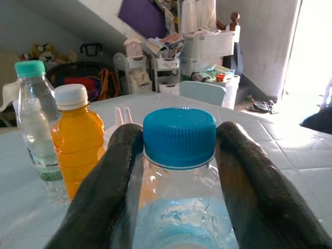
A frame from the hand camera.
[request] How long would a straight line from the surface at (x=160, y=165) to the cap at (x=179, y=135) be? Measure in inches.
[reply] 0.6 inches
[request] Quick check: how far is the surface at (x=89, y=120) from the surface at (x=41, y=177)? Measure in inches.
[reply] 5.7 inches
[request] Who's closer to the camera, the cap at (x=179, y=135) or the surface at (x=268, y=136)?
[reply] the cap at (x=179, y=135)
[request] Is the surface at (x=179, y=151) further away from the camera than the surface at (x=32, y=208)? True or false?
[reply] false
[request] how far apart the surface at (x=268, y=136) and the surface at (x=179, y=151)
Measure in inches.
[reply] 18.9 inches
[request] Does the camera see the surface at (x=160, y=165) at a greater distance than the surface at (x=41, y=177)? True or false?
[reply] false
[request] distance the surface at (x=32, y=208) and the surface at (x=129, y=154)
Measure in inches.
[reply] 12.6 inches
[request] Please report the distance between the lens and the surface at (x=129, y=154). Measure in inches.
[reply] 3.0 inches
